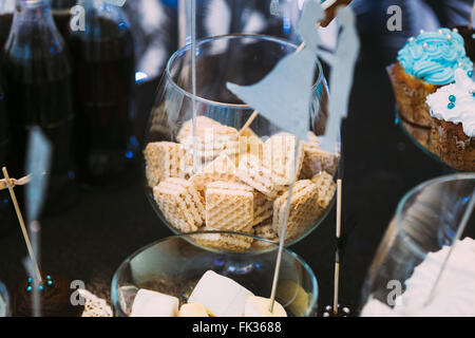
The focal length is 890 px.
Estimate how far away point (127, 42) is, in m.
0.850
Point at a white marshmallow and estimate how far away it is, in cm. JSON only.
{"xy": [220, 295], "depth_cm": 61.2}
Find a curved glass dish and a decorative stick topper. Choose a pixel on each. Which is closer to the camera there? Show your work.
Curved glass dish: pixel (231, 139), depth ≈ 64.2 cm
Decorative stick topper: pixel (340, 75), depth ≈ 52.1 cm
Depths: 52.1 < 64.2
Closer: decorative stick topper
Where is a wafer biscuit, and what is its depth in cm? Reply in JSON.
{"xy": [224, 241], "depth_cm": 62.7}
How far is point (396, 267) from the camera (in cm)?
56.9
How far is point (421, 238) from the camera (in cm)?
56.7
